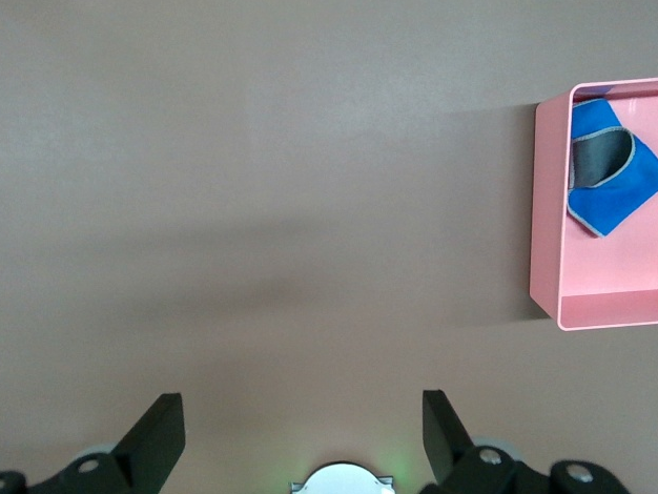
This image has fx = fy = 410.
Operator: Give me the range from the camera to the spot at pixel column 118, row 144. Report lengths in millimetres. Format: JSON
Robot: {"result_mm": 600}
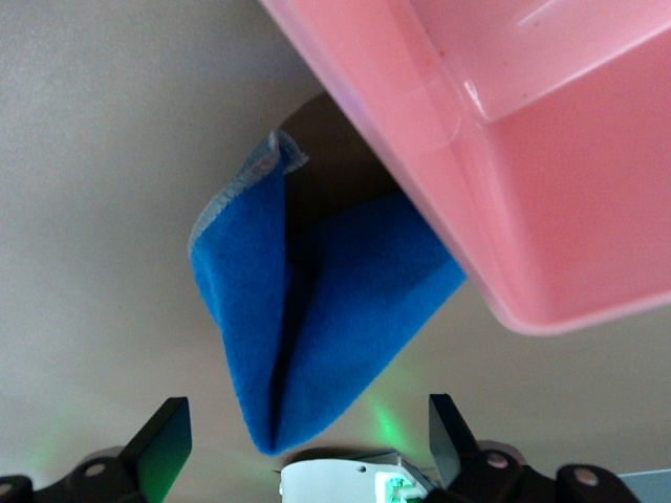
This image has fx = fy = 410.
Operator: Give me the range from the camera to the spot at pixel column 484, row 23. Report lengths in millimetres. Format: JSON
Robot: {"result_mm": 148}
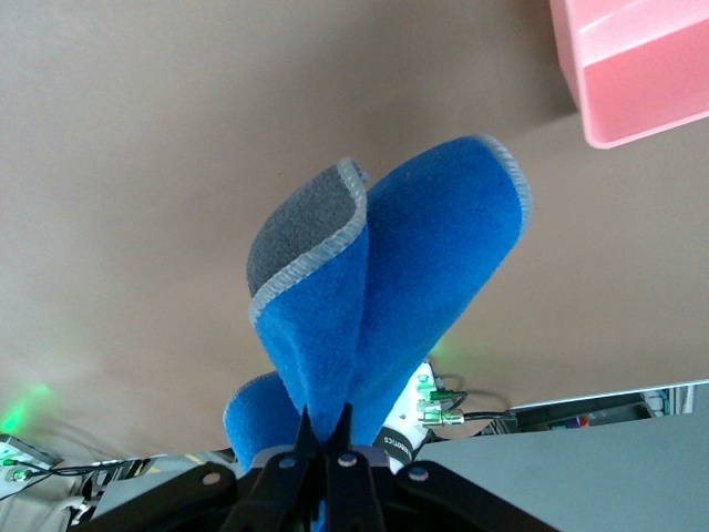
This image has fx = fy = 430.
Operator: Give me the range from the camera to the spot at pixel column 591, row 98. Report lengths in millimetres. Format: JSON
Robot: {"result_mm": 305}
